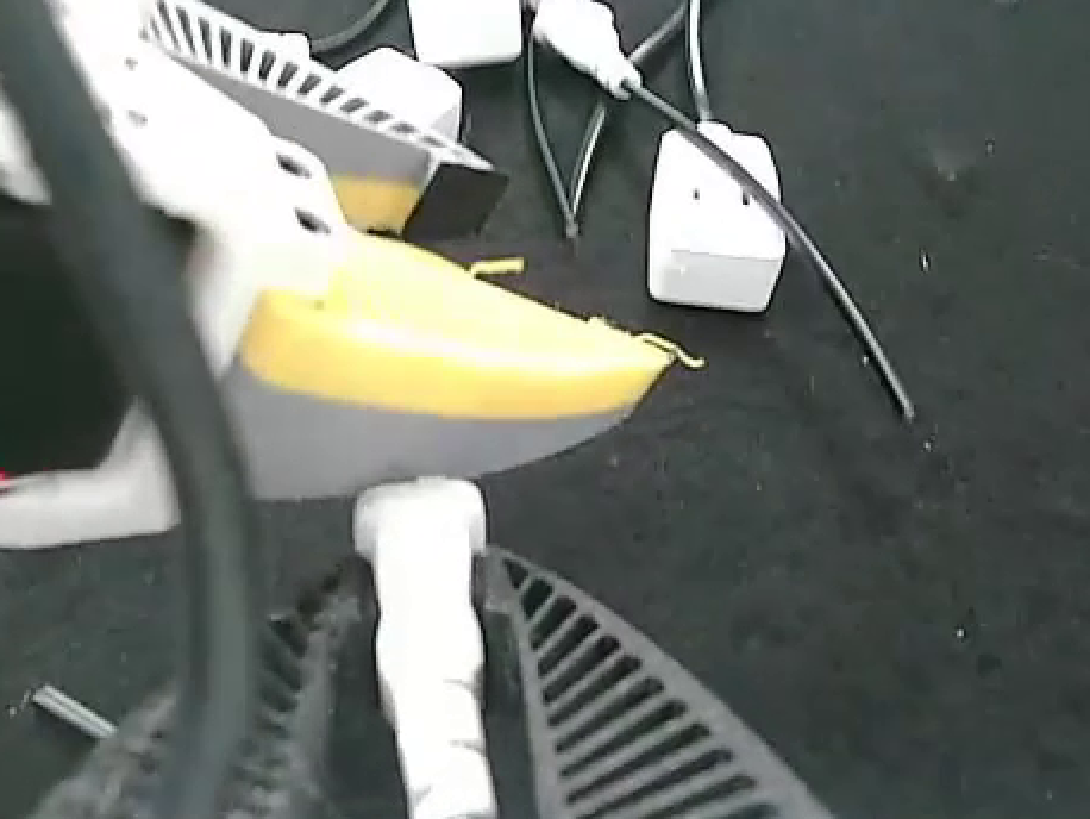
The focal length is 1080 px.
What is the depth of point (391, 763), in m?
0.194
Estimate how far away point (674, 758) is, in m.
0.091
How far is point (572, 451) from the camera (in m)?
0.235
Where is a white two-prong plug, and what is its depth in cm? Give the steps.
Pixel: (424, 648)
Opposite edges: (379, 679), (484, 675)
Size in the image = √((484 - 379)² + (679 - 675)²) = 105 px
True size ≈ 1.1 cm
Depth = focal length · true size / size in the image = 1080 · 1.1 / 105 = 11.3 cm
